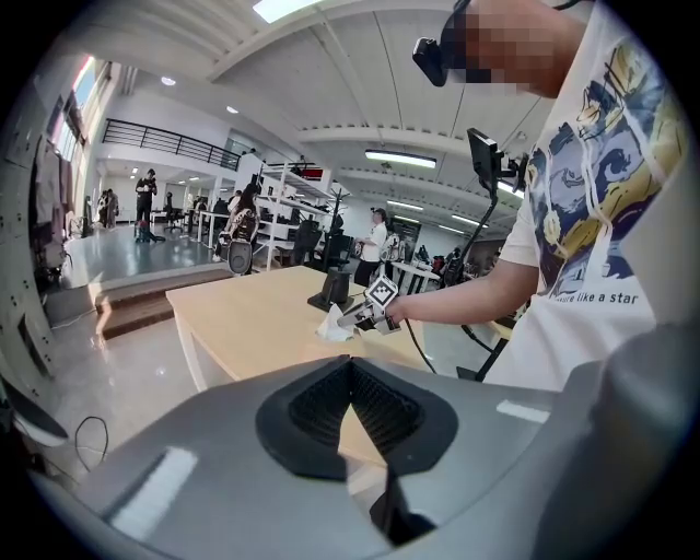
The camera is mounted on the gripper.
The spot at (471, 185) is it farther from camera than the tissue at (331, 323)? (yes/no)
yes

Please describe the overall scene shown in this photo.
The photo shows a large, bright indoor workspace seen through a wide-angle lens, with a gripper in the foreground. A person in a white printed shirt stands beside a light wooden-topped table and holds a device bearing a square marker near a white crumpled item. Other people, shelving and a raised area with steps appear in the background.

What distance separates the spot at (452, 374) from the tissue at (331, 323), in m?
1.79

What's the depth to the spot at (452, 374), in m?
1.45

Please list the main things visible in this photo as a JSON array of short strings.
["wooden-topped table", "gripper", "white crumpled item", "black-and-white square marker", "dark object on the table", "people", "shelving", "steps", "railing", "ceiling lights"]

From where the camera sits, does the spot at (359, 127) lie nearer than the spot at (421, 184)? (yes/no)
yes

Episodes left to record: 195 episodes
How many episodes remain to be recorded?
195 episodes

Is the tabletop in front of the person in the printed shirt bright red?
No, the tabletop is a light wooden colour.

